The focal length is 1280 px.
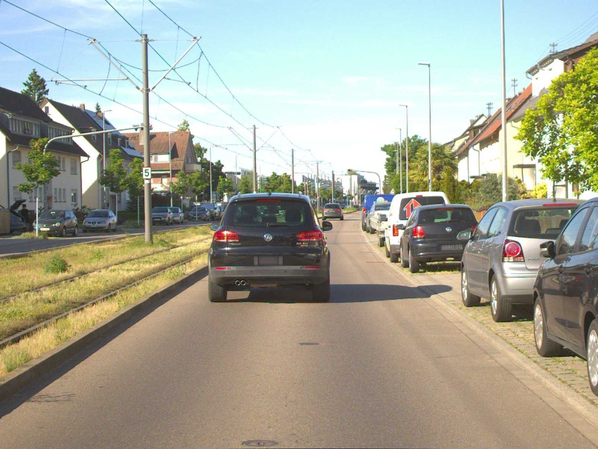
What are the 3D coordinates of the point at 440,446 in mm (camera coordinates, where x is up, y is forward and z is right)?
(-1383, 8011, 887)

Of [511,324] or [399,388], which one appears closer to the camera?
[399,388]

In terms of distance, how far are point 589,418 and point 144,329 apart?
732 centimetres

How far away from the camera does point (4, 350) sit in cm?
1212

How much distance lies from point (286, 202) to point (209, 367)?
722cm

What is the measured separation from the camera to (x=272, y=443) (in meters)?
8.11

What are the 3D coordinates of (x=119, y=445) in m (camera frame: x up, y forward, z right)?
(-1.37, 8.03, -1.13)

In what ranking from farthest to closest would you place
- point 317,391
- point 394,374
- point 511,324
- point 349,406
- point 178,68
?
point 178,68, point 511,324, point 394,374, point 317,391, point 349,406

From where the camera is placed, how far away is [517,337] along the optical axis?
542 inches

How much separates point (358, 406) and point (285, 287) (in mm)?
9266

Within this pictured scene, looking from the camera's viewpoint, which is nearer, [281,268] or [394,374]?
[394,374]

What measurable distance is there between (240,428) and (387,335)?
6188 mm

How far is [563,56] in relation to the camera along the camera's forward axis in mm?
67624

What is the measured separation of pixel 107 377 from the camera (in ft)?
36.5

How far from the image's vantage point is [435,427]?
868 cm

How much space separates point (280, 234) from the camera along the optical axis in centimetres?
1835

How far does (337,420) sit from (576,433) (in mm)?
1662

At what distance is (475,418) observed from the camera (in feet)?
29.4

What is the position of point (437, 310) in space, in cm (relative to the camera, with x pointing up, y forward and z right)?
(-117, 1753, 190)

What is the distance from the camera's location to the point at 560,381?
1061 cm

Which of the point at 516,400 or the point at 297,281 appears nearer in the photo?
the point at 516,400

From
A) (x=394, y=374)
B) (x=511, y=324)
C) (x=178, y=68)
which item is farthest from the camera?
(x=178, y=68)

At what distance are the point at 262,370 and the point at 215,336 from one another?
2945 mm
